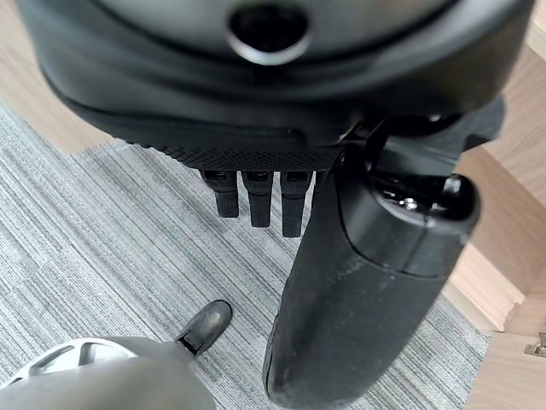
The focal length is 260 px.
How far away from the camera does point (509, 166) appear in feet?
1.597

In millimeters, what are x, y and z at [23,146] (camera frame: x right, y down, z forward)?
(-559, -147, 542)

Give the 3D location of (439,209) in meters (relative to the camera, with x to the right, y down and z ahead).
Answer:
(0.029, -0.001, 0.049)

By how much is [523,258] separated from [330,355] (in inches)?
23.48

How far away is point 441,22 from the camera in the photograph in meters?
0.036

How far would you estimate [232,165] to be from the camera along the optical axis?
82 mm

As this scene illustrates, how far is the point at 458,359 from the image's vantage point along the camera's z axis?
55.1 cm

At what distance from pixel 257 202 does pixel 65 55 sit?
12.6 centimetres

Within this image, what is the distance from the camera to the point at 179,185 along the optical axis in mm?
557

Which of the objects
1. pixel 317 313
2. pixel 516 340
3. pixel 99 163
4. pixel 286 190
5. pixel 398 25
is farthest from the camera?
pixel 99 163

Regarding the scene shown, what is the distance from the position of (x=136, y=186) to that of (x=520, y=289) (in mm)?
775

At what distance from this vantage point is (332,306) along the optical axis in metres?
0.062

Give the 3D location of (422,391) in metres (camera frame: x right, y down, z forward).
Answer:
(0.285, 0.366, 0.536)

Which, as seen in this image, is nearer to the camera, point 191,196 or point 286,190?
point 286,190

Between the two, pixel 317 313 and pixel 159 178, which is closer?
pixel 317 313

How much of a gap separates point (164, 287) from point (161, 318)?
0.058m

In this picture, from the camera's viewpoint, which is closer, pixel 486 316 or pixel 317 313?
pixel 317 313

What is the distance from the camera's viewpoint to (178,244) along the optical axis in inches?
21.12

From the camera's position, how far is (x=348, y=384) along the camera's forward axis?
7.7cm

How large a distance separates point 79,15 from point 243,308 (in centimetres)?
53.6

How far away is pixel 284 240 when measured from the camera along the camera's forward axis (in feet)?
1.835

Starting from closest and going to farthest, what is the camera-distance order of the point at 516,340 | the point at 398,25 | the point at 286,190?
the point at 398,25
the point at 286,190
the point at 516,340

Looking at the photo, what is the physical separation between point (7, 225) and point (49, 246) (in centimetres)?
9.6
